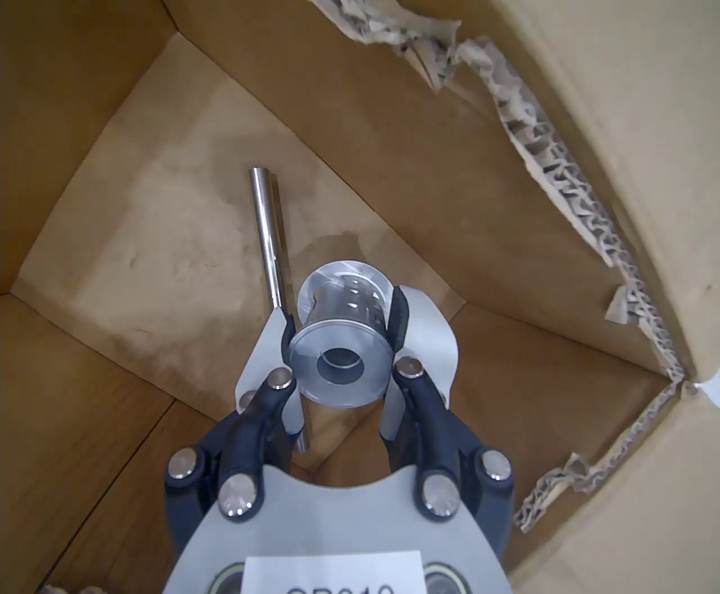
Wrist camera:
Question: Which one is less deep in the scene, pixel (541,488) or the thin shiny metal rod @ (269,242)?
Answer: pixel (541,488)

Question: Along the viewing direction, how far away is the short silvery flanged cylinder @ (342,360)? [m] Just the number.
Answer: 0.113

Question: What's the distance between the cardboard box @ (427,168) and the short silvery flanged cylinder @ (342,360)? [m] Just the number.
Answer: 0.085

